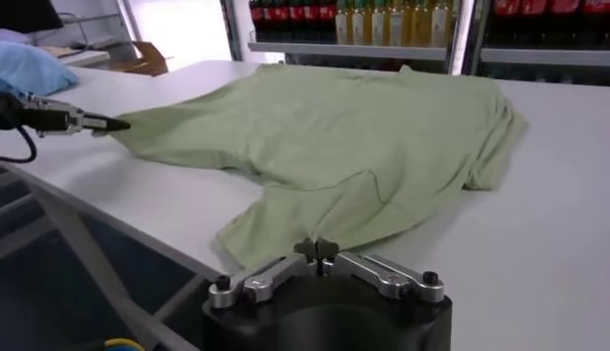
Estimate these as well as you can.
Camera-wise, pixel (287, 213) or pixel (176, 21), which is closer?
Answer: pixel (287, 213)
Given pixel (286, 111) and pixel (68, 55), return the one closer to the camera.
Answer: pixel (286, 111)
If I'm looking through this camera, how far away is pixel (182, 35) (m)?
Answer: 2.56 m
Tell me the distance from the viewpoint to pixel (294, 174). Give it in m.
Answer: 0.38 m
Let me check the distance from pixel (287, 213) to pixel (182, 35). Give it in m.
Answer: 2.73 m
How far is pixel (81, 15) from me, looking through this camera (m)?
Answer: 2.71 m
